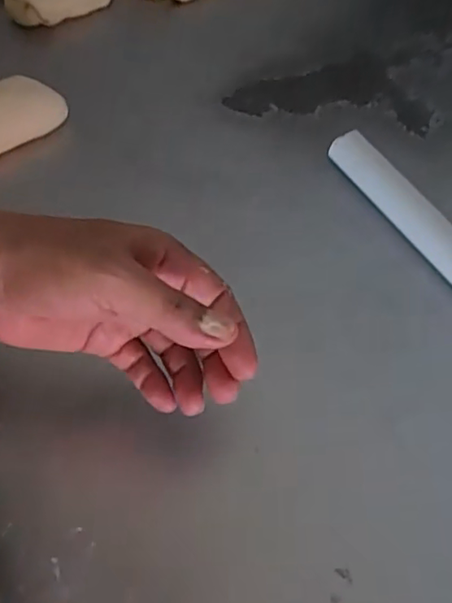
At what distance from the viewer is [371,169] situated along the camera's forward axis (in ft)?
1.629

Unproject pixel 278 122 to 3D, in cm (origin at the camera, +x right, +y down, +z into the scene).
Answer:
(5.0, -17.2, 55.0)

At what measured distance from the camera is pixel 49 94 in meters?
0.487

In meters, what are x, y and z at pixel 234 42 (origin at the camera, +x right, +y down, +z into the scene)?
(0.009, -0.259, 0.567)

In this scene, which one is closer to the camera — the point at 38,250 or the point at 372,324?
the point at 38,250

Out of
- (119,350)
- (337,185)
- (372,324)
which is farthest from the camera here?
(337,185)

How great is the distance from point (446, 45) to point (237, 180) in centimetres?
28.5

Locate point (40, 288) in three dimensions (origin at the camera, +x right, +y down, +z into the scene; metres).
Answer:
(-0.085, -0.006, 0.267)

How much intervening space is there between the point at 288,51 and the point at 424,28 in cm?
15.2

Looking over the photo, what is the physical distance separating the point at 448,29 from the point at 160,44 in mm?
300

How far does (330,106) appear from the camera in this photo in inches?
21.88

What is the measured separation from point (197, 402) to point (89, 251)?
0.347ft

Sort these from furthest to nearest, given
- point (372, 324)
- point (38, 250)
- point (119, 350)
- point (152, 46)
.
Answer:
point (152, 46)
point (372, 324)
point (119, 350)
point (38, 250)

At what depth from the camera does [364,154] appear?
49.8cm

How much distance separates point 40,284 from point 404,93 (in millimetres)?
446

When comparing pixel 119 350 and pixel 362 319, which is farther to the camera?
pixel 362 319

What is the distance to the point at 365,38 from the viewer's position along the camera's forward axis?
572 mm

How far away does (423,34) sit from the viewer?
58.4 centimetres

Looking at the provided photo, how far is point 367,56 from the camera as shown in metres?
0.579

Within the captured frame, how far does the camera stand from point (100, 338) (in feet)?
1.086

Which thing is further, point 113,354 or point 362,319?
point 362,319

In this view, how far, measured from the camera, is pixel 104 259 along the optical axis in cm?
26.3

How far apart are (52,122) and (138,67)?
5.07 inches
